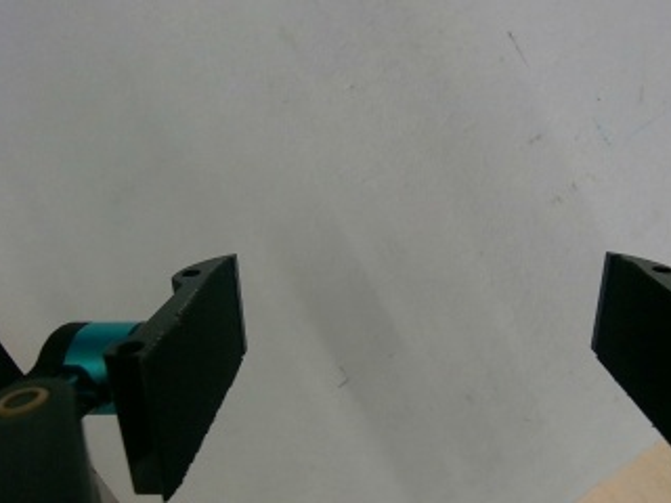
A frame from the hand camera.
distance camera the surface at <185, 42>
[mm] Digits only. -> 180
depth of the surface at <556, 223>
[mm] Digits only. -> 182
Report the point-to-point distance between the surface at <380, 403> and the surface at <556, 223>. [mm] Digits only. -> 103
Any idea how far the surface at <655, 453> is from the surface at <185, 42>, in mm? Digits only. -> 258
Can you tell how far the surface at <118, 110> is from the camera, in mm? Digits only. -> 180
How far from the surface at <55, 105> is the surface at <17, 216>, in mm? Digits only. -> 44
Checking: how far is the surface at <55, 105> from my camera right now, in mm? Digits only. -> 180
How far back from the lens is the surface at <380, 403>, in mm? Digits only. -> 181
